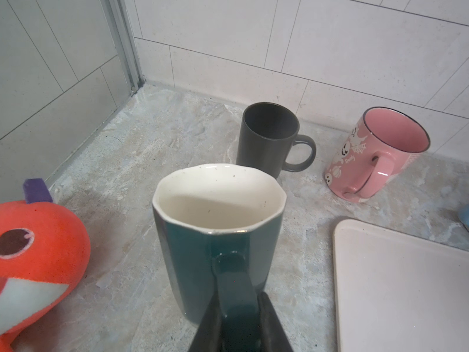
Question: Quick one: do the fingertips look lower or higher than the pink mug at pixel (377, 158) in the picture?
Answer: lower

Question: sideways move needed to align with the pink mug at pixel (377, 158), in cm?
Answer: 17.9 cm right

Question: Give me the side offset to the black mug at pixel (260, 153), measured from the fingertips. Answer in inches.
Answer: 1.2 in right

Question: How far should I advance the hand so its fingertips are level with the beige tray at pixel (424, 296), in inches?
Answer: approximately 4.1 in

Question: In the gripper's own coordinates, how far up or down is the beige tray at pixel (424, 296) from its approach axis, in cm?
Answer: 14.7 cm down

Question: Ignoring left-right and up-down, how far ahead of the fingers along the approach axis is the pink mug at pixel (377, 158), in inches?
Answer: approximately 6.9 in

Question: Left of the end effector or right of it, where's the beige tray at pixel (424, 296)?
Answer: right

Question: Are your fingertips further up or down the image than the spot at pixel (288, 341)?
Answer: up

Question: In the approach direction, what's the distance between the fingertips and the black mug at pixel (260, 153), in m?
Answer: approximately 0.202 m

